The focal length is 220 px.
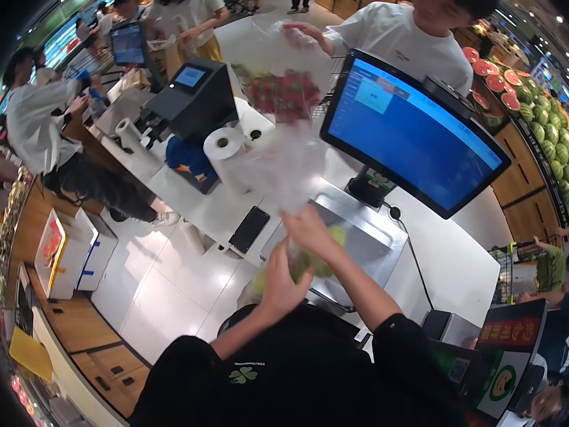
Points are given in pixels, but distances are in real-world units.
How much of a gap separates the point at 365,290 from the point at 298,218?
0.17 meters

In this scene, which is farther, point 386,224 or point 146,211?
point 146,211

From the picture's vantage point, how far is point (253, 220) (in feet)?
2.44

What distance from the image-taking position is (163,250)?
133.6 centimetres

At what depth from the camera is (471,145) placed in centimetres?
26.6

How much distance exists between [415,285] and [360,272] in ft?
1.66

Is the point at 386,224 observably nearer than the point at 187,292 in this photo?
Yes

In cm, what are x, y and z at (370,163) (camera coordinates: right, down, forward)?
(18.1, -10.8, 43.1)

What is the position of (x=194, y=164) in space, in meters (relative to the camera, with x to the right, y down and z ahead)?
(-0.319, -0.174, 0.721)

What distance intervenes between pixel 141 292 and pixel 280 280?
1.31 meters

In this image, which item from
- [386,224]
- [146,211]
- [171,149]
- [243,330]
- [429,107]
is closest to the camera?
[429,107]

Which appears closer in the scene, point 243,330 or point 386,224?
point 243,330

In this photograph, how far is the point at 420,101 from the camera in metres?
0.28

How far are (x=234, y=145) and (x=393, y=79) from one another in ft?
1.41

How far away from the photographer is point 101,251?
1068 millimetres

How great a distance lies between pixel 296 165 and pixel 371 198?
421 millimetres

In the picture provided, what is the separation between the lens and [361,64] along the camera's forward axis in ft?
0.99

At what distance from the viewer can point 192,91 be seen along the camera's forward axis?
19.21 inches

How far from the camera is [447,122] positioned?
0.891 feet

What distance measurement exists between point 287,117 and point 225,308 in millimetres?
1168

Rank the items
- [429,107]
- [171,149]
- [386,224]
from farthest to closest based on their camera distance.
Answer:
[171,149]
[386,224]
[429,107]

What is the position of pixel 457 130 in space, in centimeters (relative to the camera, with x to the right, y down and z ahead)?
(29.3, -14.6, 26.8)

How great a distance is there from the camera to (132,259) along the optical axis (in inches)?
48.67
